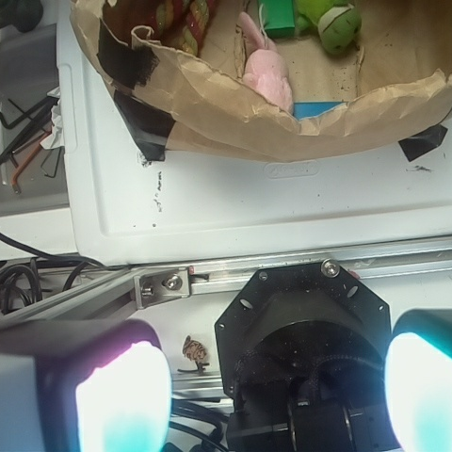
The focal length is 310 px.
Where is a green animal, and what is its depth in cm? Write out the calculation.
Position in the image: (334, 18)
Edge pixels: (297, 27), (360, 27)
Apparent span = 360 - 297 = 63 px
Real span: about 5.5 cm
Distance = focal length * real span / apparent span = 310 * 5.5 / 63 = 27.1 cm
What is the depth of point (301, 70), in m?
0.28
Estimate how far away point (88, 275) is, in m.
0.28
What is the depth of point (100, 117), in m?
0.28
